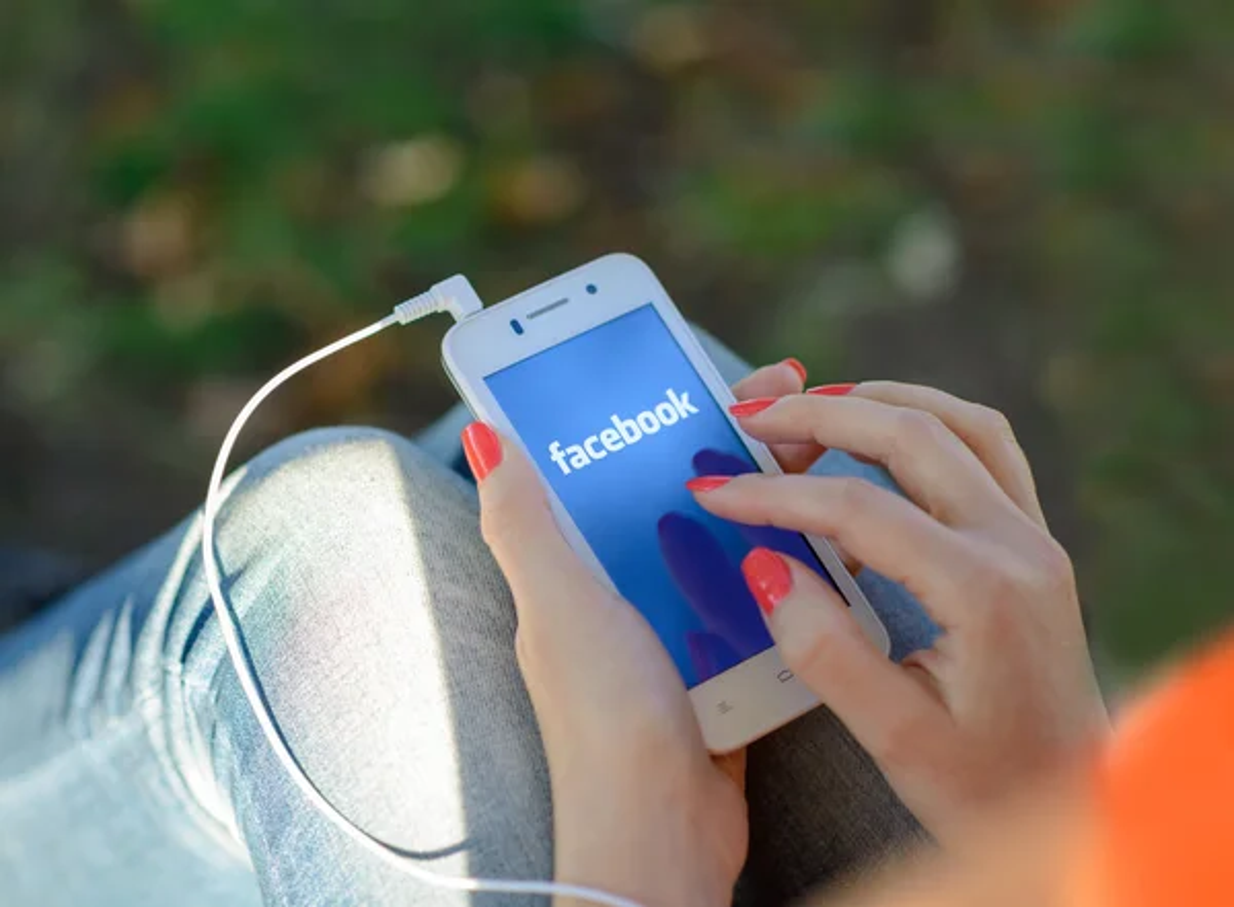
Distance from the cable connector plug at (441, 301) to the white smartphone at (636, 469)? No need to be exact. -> 7 cm
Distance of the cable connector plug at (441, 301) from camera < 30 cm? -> no
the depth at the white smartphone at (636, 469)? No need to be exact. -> 47 cm
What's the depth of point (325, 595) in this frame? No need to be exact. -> 46 cm
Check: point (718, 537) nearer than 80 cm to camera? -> yes
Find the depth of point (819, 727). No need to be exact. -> 47 cm
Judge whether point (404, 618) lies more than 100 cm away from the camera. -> no
